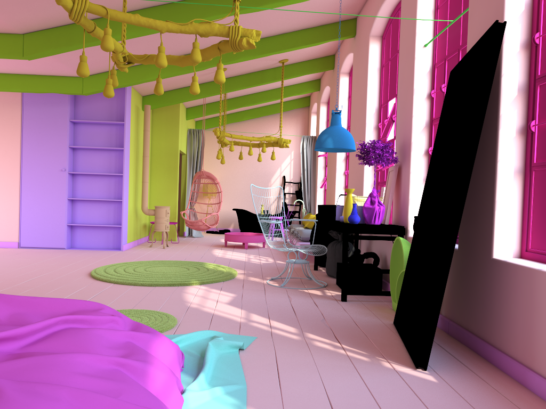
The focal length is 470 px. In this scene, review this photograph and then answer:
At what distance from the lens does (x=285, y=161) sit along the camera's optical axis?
14.2m

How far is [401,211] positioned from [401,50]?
1850 millimetres

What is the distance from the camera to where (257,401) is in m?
2.47

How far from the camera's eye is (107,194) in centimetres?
880

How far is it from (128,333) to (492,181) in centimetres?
256

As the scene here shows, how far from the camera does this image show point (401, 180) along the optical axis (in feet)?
17.3

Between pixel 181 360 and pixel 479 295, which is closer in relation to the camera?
pixel 181 360

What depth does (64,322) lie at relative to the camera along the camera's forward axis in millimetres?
2302

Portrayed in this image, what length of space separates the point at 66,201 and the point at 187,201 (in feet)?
12.5

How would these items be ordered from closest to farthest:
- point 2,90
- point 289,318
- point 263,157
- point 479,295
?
1. point 479,295
2. point 289,318
3. point 2,90
4. point 263,157

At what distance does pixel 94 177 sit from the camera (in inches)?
346

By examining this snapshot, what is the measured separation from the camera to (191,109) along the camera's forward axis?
11811mm

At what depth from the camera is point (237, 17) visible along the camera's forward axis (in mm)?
3956

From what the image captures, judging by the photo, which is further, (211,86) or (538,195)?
(211,86)

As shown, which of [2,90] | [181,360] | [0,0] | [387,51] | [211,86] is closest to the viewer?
[181,360]

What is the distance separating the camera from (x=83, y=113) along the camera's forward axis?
344 inches

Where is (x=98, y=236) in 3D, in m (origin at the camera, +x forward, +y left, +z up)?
(8.81, 3.25, -0.50)

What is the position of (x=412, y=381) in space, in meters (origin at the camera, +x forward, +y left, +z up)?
(2.82, -0.83, -1.02)

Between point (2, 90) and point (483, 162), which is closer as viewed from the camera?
point (483, 162)

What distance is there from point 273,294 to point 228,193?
908 cm

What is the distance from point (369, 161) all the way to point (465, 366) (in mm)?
2580

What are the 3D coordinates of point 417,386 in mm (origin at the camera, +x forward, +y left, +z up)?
(2733, -834, -1024)

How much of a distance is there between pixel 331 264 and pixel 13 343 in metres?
4.82
